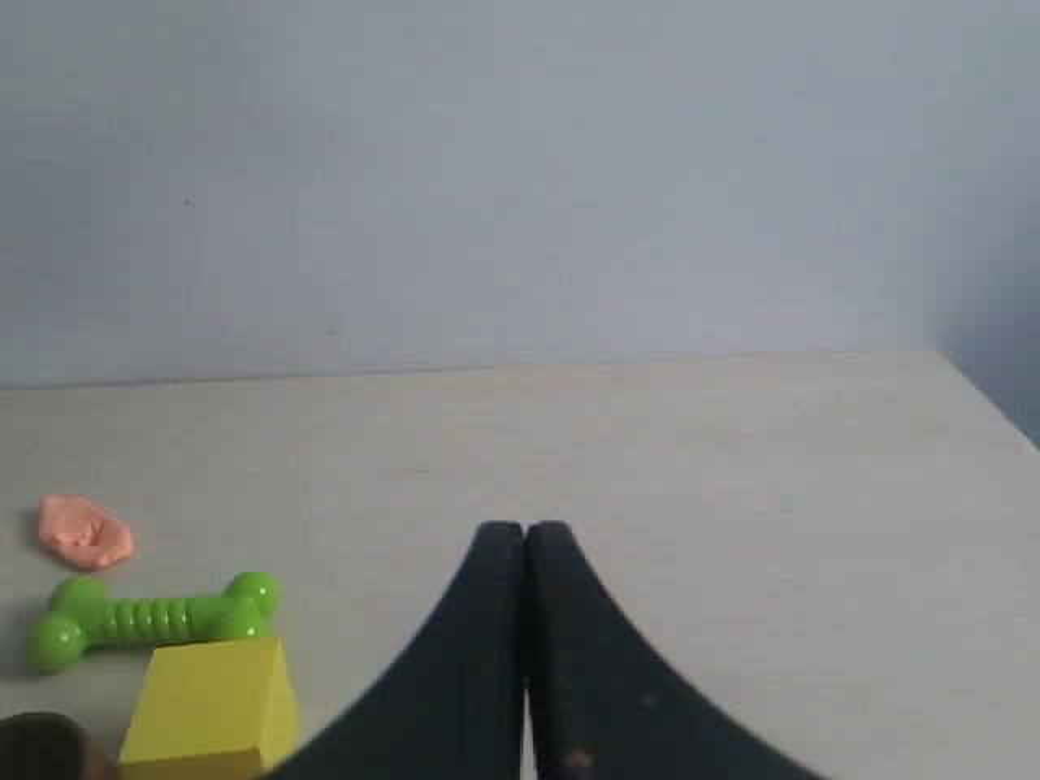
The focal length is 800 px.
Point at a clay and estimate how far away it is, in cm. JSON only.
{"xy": [82, 532], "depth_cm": 54.6}
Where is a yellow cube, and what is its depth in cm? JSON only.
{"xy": [215, 719], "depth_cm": 36.6}
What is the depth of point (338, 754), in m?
0.06
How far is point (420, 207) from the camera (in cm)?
64.5
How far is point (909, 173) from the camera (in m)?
0.65
